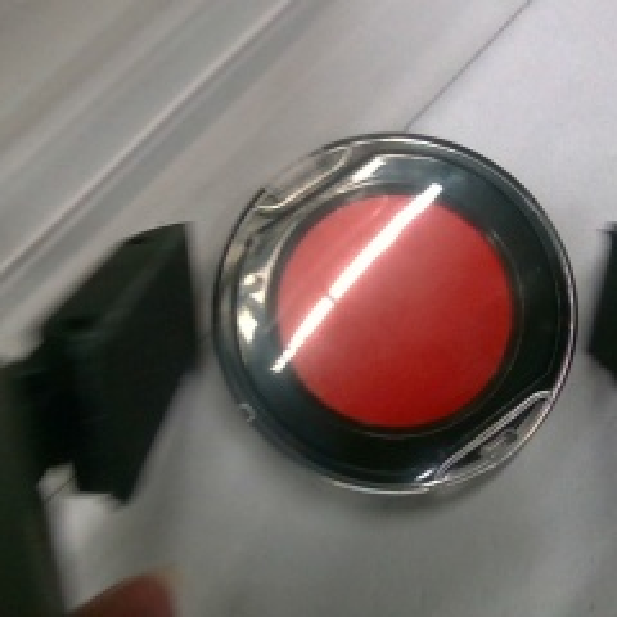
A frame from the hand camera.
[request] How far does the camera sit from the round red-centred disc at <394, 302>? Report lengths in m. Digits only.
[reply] 0.097
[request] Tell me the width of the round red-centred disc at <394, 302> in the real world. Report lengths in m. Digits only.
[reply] 0.040
